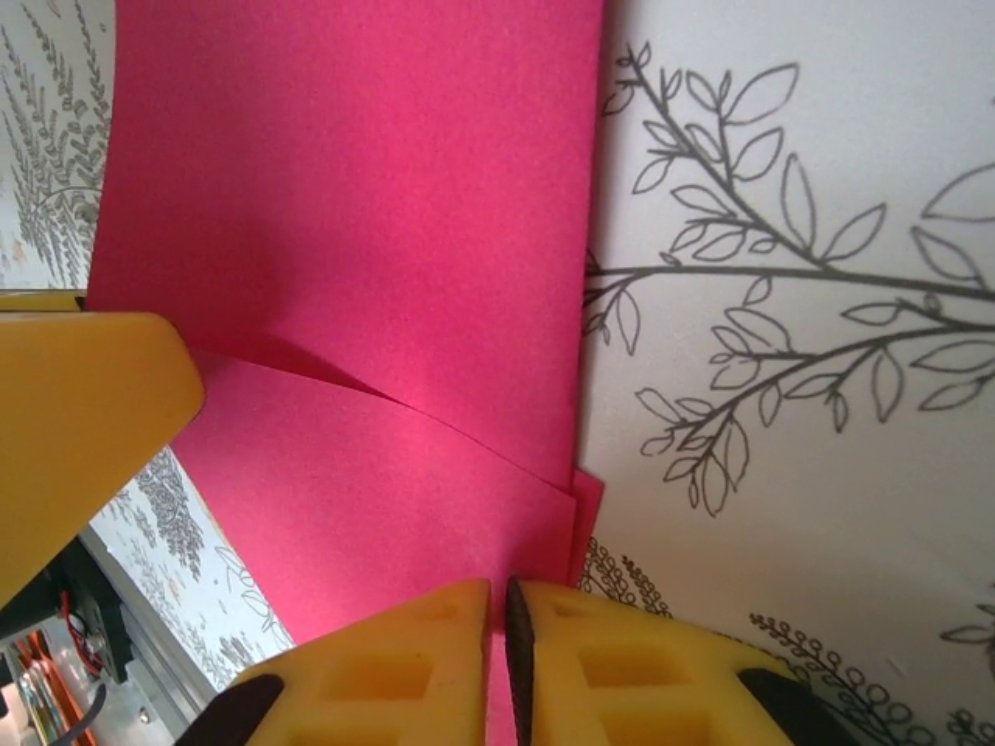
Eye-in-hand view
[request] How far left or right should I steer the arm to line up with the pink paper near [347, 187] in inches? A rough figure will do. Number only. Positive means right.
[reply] -1
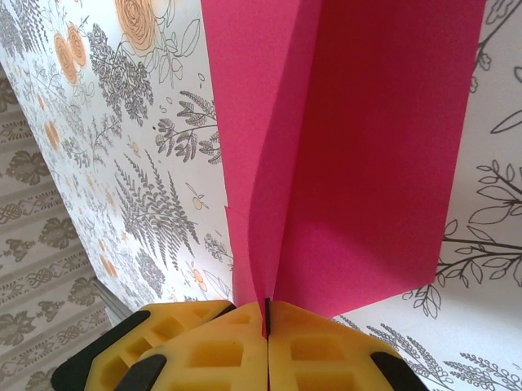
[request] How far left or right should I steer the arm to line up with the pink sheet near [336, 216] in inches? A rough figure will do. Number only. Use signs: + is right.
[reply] 1
